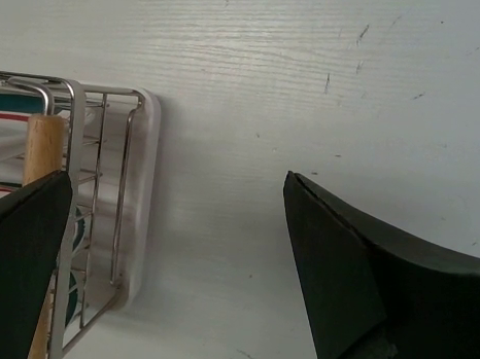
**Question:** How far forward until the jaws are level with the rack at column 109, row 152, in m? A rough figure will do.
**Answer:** 0.12 m more.

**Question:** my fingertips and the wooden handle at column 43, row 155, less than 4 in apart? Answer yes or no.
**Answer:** yes

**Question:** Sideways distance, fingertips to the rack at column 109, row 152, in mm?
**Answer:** About 65 mm to the left.

